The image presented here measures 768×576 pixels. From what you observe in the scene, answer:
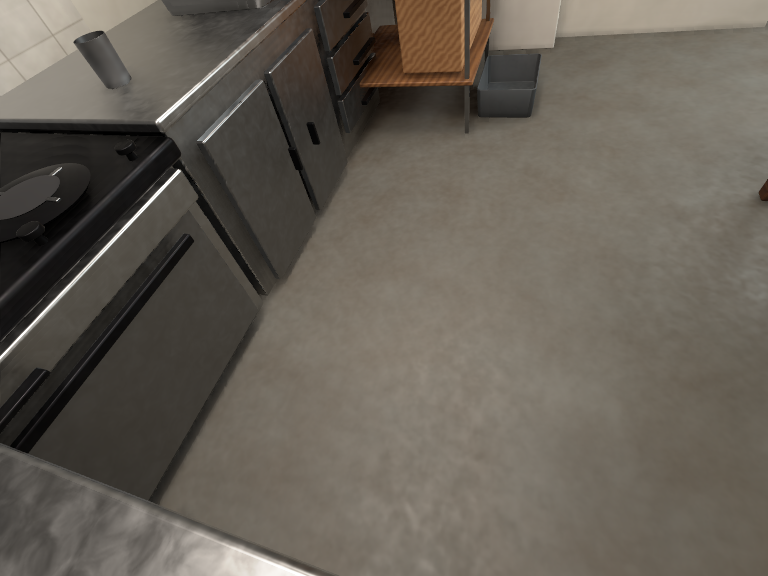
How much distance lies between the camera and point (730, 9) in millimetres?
2933

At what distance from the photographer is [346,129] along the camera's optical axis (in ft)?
8.506

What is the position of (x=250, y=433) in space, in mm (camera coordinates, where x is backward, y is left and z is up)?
(-1629, 547, -596)

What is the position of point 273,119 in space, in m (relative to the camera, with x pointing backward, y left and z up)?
(-1.820, 0.506, 0.771)

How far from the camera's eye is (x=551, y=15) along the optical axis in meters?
3.097

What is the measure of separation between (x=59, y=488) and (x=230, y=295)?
3.566ft

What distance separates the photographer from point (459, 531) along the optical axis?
4.278ft

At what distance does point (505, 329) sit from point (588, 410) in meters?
0.442

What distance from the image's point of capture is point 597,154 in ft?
7.745

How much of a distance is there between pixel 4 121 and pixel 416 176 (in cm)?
192.5

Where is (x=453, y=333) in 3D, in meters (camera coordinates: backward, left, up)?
(-1.766, -0.309, -0.202)

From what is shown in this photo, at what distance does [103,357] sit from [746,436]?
6.752ft

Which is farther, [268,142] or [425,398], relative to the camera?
[268,142]

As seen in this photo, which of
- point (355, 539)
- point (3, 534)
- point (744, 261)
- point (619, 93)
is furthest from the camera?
point (619, 93)

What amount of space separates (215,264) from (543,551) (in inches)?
60.20

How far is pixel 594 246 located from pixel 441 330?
878 mm

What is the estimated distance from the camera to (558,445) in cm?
141.6

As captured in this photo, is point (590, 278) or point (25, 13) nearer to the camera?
point (590, 278)

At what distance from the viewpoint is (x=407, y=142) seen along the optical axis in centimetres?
276.1

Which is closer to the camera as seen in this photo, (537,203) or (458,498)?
(458,498)

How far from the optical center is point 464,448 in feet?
4.792

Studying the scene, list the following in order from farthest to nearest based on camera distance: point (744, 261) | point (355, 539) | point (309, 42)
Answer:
1. point (309, 42)
2. point (744, 261)
3. point (355, 539)

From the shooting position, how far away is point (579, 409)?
1481 millimetres
